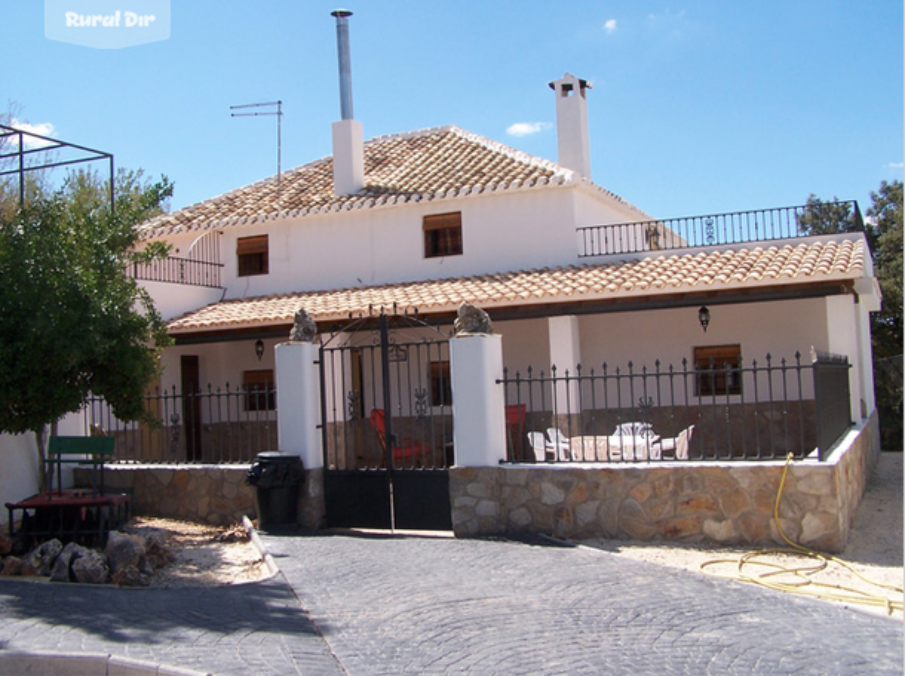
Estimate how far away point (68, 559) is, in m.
7.66
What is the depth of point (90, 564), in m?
7.57
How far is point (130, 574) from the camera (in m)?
7.60
